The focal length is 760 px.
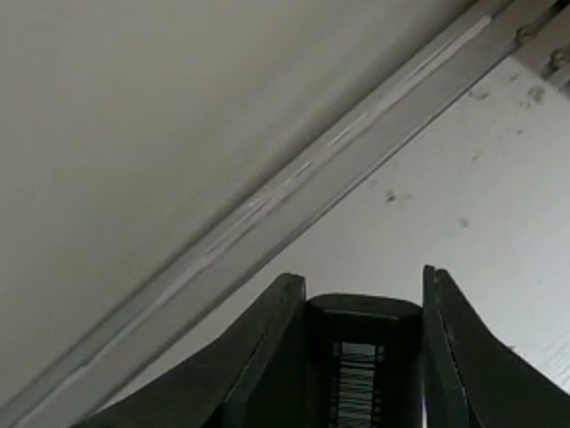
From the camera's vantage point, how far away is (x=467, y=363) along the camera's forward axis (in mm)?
94

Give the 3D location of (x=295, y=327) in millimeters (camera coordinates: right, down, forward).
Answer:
(2, 18, 119)

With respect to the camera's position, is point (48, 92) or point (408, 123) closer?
point (48, 92)

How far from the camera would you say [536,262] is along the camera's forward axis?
0.38 meters

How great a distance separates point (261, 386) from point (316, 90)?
364 mm

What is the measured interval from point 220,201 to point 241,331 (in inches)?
13.76

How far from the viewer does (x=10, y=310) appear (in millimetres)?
414

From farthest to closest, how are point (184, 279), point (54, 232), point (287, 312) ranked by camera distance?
point (184, 279), point (54, 232), point (287, 312)

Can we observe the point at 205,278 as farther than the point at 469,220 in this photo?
Yes

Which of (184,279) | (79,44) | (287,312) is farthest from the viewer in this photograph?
(184,279)

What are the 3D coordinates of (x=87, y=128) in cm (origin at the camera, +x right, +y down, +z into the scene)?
(-9.0, -4.0, 36.3)

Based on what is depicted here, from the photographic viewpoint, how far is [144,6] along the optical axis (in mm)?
336

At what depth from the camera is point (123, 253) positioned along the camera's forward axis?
43.8 centimetres

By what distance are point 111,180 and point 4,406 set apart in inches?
6.27

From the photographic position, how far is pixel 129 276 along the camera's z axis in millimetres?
453

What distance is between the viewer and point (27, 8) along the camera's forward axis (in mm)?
308

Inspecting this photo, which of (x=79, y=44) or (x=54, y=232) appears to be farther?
(x=54, y=232)

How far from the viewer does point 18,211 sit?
372 millimetres

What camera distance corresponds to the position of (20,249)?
15.30 inches

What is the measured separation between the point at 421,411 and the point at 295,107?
31.8cm

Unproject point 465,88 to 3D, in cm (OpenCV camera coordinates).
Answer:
(10.9, -7.6, 44.5)

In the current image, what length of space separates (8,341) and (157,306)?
0.259 feet
